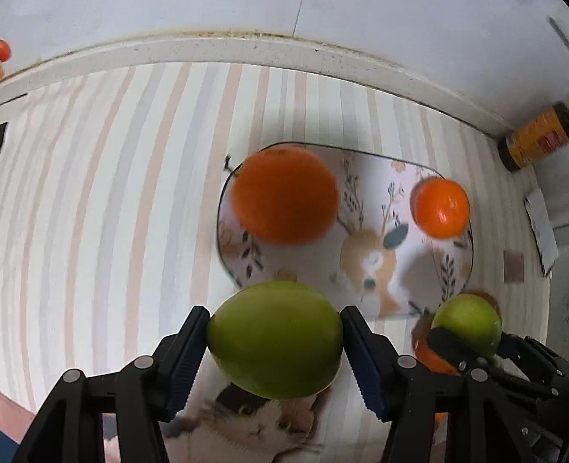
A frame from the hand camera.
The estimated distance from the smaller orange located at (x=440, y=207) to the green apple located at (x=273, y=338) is 21.0 centimetres.
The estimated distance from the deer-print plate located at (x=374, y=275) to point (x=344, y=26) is 27.3 centimetres.
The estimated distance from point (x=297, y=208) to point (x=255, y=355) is 10.5 centimetres.
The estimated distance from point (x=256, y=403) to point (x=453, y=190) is 27.7 centimetres.
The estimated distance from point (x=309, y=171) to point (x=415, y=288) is 16.7 centimetres.
